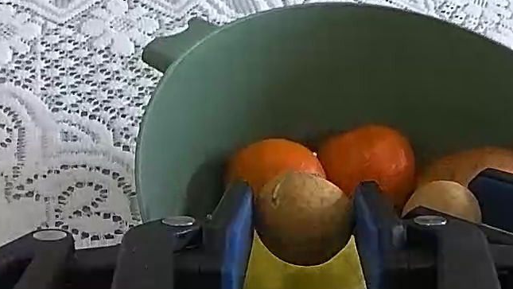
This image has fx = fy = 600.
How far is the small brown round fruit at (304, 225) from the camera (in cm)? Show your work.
Real size: about 2.4 cm
Edges: (304, 173), (304, 265)
Size in pixels = 265 - 173 = 92 px
Depth = focal length * real size / size in pixels = 600 * 2.4 / 92 = 15.7 cm
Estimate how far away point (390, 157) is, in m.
0.25
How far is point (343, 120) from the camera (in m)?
0.28
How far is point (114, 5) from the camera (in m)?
0.37
